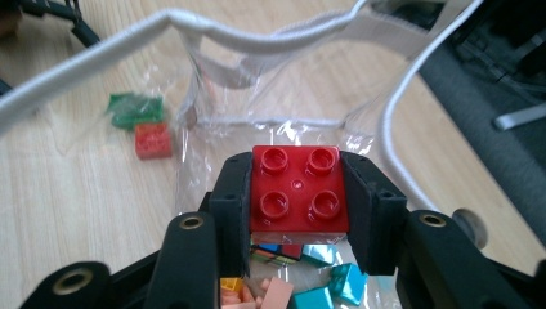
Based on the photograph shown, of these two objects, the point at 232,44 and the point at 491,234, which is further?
the point at 491,234

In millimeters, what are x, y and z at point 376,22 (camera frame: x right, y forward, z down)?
(73, 194, -92)

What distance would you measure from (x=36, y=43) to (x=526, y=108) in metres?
1.955

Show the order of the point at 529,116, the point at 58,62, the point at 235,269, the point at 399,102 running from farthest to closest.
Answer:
the point at 529,116, the point at 399,102, the point at 58,62, the point at 235,269

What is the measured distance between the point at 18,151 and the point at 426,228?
341mm

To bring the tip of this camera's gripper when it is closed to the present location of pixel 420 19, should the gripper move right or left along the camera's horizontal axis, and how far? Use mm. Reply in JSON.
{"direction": "right", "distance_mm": 90}

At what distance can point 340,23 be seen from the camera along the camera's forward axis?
0.476 feet

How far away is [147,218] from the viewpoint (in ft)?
0.863

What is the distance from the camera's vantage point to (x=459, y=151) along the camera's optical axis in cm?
38.4

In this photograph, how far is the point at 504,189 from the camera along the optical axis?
4.038ft

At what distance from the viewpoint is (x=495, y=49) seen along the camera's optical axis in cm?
164.9

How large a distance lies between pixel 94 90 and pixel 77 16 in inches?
3.04

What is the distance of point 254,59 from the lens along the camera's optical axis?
0.165 metres

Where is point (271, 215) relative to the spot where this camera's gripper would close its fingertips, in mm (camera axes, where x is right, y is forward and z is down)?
(-9, -29, 12)

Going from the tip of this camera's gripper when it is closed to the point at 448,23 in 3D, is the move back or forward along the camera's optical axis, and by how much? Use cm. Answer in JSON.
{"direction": "forward", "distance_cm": 5.9}

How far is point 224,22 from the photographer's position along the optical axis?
0.392 m

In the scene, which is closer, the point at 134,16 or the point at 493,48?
the point at 134,16

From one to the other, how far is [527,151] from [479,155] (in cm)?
29.5

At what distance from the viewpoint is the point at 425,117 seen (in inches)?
15.61

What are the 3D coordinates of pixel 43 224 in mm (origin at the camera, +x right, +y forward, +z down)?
(-200, 242, 61)

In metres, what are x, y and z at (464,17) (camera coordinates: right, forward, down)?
(0.106, 0.153, -0.076)

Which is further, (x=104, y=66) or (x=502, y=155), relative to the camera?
(x=502, y=155)

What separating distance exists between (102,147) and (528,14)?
222.1 cm

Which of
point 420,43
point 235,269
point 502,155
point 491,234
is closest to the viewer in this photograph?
point 235,269

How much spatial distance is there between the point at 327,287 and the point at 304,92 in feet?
0.774

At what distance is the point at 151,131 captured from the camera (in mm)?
279

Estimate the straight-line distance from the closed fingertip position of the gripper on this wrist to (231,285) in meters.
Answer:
0.152
